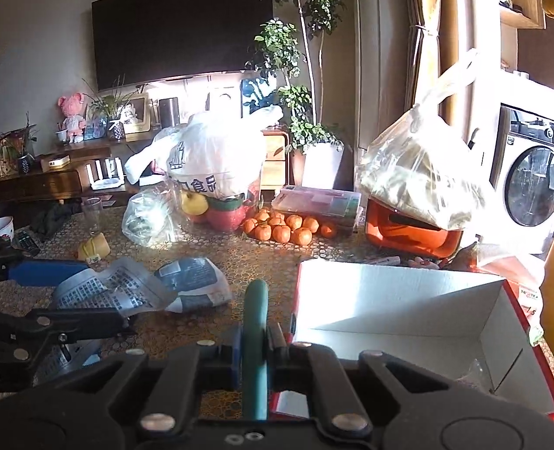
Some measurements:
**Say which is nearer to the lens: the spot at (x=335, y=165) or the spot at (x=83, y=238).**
the spot at (x=83, y=238)

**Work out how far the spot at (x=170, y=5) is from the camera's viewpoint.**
1.60 m

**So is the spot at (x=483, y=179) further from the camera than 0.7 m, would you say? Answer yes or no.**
no

